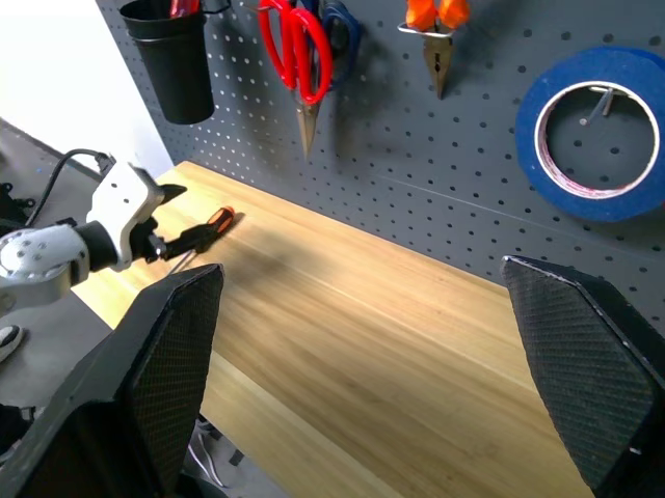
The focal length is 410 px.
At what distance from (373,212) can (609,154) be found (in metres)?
0.298

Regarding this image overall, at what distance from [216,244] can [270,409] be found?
0.272m

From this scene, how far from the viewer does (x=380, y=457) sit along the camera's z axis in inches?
13.89

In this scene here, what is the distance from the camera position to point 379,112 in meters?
0.425

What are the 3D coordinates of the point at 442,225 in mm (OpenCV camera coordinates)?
(137, -28, 489)

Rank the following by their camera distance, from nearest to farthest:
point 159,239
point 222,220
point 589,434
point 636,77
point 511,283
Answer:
1. point 589,434
2. point 511,283
3. point 636,77
4. point 159,239
5. point 222,220

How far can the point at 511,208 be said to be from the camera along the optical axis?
405 mm

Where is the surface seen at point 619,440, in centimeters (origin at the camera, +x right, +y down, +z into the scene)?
(4.6, 3.0, 6.4)

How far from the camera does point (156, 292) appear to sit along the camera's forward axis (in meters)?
0.079

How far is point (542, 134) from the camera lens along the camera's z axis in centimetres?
30.8

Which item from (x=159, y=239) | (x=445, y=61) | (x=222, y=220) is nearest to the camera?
(x=445, y=61)

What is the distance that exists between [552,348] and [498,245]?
40.0cm

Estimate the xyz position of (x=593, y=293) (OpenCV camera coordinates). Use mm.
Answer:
(48, 8, 74)

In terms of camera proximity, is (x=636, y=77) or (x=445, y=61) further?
(x=445, y=61)

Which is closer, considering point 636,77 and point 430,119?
point 636,77

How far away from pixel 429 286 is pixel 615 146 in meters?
0.233

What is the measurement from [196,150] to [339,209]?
1.094 feet

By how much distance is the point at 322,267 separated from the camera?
523mm

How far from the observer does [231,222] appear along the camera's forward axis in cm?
62.0

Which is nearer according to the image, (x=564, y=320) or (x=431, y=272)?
(x=564, y=320)

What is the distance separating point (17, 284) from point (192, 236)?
24.4 centimetres

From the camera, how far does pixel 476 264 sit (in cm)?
49.3

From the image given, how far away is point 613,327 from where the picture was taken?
67mm
